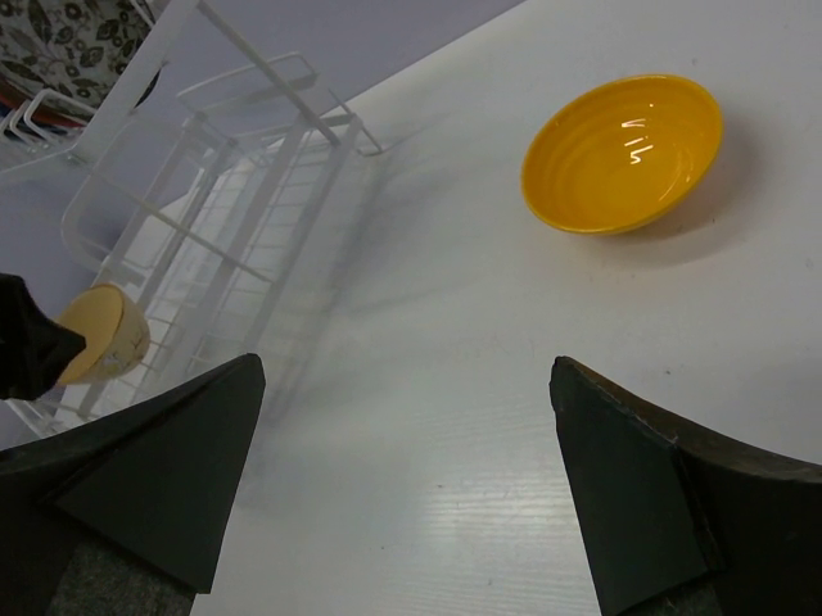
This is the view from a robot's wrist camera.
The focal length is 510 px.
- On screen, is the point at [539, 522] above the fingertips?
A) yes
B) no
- B
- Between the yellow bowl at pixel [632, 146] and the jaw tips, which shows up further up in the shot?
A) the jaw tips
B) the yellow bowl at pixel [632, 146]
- B
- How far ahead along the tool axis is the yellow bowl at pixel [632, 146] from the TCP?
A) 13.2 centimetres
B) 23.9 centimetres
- B
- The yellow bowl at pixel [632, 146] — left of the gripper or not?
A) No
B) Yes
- A
